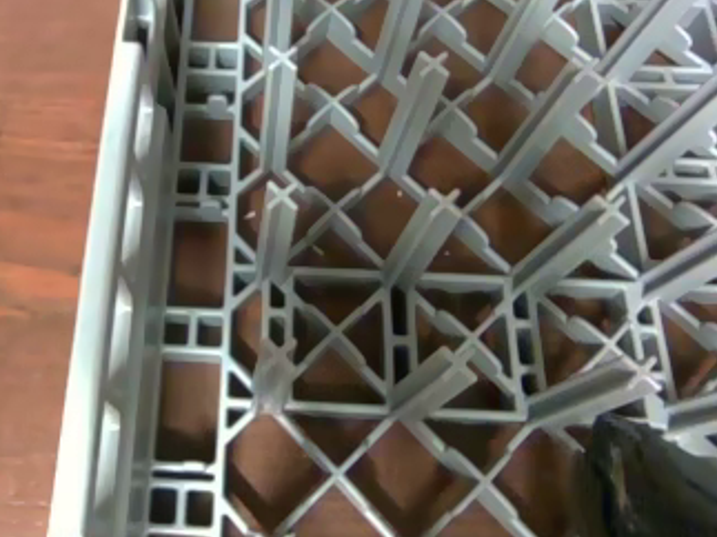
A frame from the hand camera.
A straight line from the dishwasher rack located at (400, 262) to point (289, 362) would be 6 centimeters long.
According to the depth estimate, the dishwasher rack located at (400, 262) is 29 centimeters from the camera.
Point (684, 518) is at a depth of 8 centimeters.
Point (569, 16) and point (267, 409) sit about 25 centimeters from each other.
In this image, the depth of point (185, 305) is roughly 30 centimeters.
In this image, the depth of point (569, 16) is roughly 38 centimeters.
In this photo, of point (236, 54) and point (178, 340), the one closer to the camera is point (178, 340).
